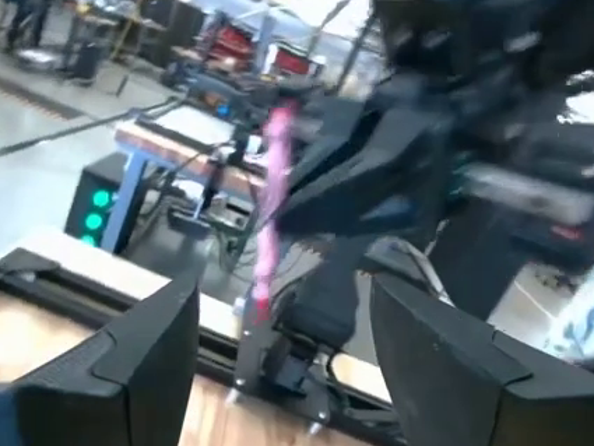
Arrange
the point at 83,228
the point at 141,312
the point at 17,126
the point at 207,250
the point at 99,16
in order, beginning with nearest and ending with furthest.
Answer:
the point at 141,312 → the point at 83,228 → the point at 207,250 → the point at 17,126 → the point at 99,16

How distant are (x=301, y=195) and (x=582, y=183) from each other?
106 mm

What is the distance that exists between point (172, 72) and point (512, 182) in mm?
6042

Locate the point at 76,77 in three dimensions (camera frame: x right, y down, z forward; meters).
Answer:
(-2.731, -1.799, 5.298)

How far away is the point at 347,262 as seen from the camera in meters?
0.53

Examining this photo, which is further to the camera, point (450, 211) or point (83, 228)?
point (83, 228)

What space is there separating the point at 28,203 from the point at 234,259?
1246mm

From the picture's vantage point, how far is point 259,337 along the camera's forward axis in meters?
0.63

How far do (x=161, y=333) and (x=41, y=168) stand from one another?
3.42m

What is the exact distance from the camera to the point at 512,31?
8.00 inches

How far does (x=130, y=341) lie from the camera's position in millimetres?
68

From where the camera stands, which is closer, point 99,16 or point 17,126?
point 17,126

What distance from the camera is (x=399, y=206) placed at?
0.21m

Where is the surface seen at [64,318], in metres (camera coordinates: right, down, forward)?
(-0.280, 0.115, 0.519)

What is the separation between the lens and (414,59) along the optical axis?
0.742ft

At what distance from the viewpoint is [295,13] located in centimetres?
469.1

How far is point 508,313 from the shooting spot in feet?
12.84

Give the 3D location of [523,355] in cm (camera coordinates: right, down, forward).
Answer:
(3.3, 1.9, 7.0)

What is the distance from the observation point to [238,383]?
0.54 m

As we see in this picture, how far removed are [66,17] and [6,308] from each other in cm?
584.0

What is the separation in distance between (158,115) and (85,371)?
6.243 feet

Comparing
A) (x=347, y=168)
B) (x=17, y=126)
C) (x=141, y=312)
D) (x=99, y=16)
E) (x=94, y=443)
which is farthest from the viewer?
(x=99, y=16)

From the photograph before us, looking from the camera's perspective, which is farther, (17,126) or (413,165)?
(17,126)
